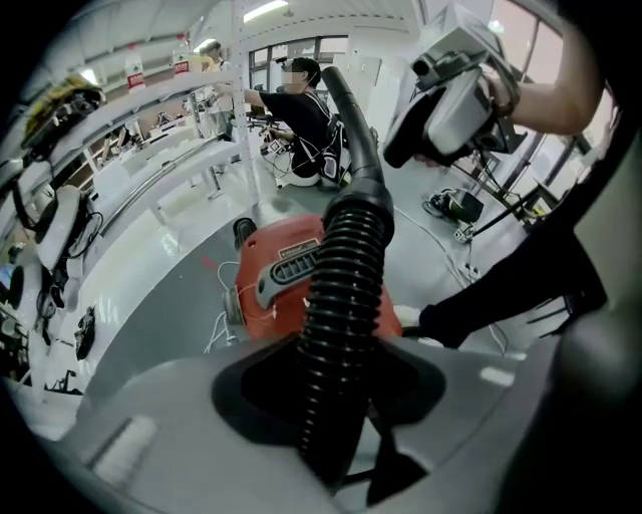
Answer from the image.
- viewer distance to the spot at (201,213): 37.5 inches.
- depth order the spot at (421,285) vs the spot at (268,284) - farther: The spot at (421,285).
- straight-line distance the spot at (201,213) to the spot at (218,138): 23.1 inches.
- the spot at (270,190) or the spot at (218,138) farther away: The spot at (270,190).
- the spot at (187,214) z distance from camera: 36.9 inches.
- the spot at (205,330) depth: 18.1 inches.
